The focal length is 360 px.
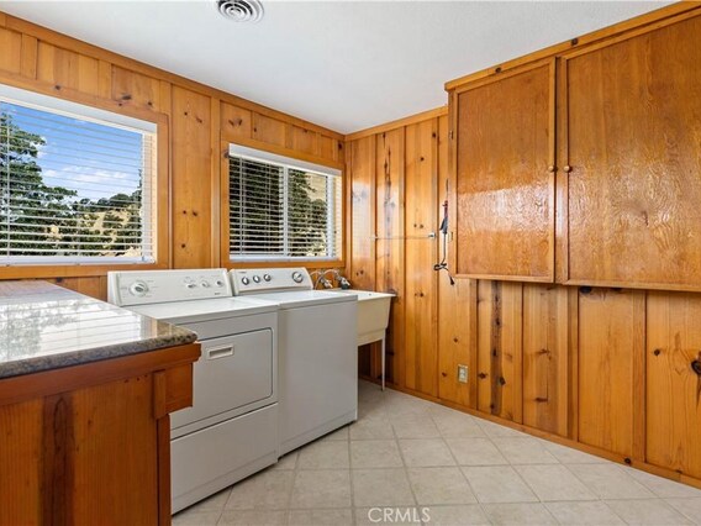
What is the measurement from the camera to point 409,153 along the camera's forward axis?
3.05m

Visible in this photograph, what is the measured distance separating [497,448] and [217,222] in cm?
231

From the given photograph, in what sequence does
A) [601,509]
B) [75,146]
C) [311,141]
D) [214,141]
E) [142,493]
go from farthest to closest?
[311,141] > [214,141] > [75,146] > [601,509] > [142,493]

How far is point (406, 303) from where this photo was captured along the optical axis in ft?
10.2

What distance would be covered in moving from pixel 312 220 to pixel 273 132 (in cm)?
82

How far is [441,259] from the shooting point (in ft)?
9.32

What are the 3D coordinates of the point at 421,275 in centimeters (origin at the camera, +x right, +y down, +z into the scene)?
(59, 11, 299)

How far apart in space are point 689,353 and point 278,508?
85.9 inches

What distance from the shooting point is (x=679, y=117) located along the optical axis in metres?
1.66

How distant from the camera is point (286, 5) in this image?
1.65m

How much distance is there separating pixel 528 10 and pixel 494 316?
5.85 feet

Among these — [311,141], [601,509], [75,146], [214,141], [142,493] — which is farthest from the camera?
[311,141]

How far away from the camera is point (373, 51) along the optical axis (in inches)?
79.1

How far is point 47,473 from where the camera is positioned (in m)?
0.63

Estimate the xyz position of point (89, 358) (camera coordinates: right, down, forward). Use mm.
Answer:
(-468, 172, 651)

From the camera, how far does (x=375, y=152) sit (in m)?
3.27

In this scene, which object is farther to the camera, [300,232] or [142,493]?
[300,232]

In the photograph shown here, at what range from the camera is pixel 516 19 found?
1757 millimetres

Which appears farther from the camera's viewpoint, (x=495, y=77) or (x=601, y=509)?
(x=495, y=77)

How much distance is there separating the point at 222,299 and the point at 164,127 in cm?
112

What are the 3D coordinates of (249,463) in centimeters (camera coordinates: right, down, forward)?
(-53, 106, 191)

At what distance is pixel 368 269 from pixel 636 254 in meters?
2.03

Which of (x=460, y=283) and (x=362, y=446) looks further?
(x=460, y=283)
